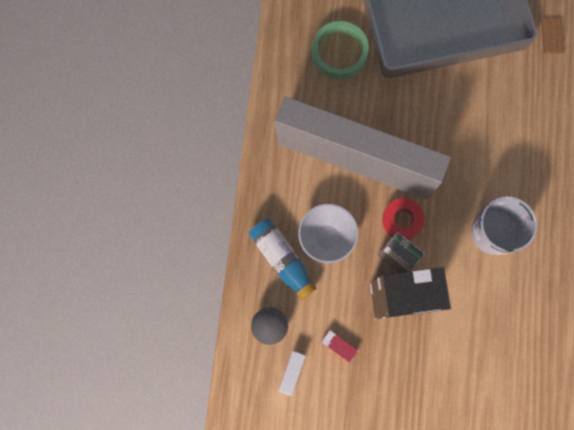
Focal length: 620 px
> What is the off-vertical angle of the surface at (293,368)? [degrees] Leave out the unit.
90
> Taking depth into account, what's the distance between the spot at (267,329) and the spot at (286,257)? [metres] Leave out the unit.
0.11
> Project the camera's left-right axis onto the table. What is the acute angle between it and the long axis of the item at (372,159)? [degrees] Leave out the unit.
21
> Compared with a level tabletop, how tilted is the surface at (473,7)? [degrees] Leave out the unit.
0
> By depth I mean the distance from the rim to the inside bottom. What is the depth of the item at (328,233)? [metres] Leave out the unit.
0.04
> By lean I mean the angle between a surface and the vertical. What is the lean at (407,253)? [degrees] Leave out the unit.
90
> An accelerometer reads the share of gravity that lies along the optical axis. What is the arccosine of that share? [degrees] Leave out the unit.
11
